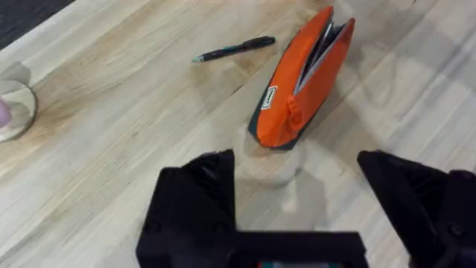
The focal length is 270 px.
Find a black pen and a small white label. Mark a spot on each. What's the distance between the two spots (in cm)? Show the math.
Black pen: pixel (263, 41), depth ≈ 46.5 cm
Small white label: pixel (271, 89), depth ≈ 39.7 cm
Difference in the image plane ≈ 9.5 cm
Depth difference = 46.5 − 39.7 = 6.8 cm
Straight-line distance = √(difference in the image plane² + depth difference²) = √(9.5² + 6.8²) = 11.7 cm
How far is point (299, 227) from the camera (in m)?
0.39
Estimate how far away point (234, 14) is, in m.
0.48
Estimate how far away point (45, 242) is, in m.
0.37
